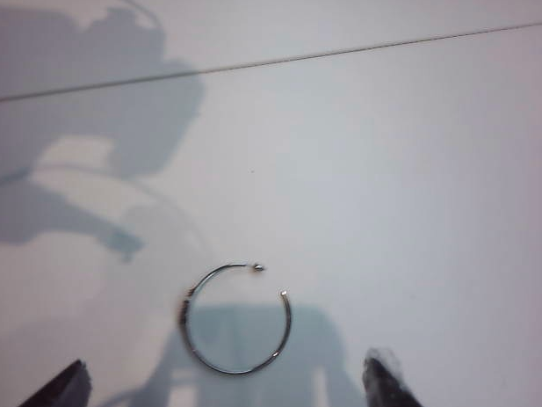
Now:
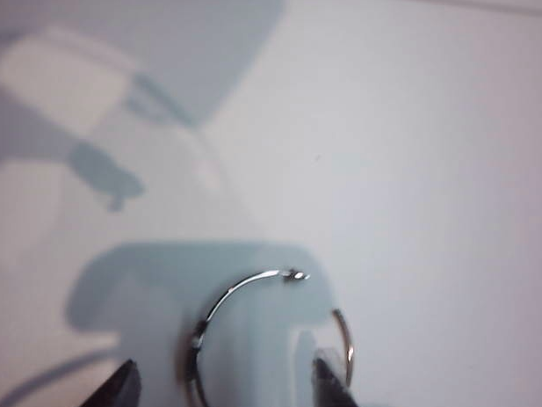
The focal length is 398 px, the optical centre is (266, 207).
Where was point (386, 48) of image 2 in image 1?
[284, 94]
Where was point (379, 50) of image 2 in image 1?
[280, 96]
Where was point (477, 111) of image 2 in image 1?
[354, 118]
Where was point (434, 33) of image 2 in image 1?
[315, 76]
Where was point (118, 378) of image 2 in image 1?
on the gripper
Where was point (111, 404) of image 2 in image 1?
on the gripper
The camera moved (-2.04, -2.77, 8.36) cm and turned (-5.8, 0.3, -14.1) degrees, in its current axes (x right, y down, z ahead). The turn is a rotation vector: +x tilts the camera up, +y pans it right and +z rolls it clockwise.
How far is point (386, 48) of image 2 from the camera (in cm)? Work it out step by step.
In image 1: (284, 94)
Lens distortion: small
Corrected for the turn = (284, 94) rotated by (5.8, -0.3, 14.1) degrees = (315, 57)
Parallax in x = 315 - 386 = -71 px
Pixels from centre = 315 - 266 = 49 px
Depth = (focal length × move right - pixels from centre × move ahead) / parallax = (398 × (-2.04) - 49 × 8.36) / (-71) = (-811.92 - 409.64) / (-71) = -1221.56 / (-71) = 17.2 cm
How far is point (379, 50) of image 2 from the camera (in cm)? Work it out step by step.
In image 1: (280, 96)
Lens distortion: small
Corrected for the turn = (280, 96) rotated by (5.8, -0.3, 14.1) degrees = (311, 58)
Parallax in x = 311 - 379 = -68 px
Pixels from centre = 311 - 266 = 45 px
Depth = (focal length × move right - pixels from centre × move ahead) / parallax = (398 × (-2.04) - 45 × 8.36) / (-68) = (-811.92 - 376.2) / (-68) = -1188.12 / (-68) = 17.5 cm
